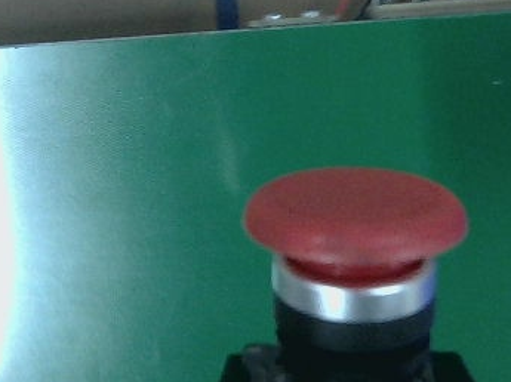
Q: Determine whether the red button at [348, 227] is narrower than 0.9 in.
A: nope
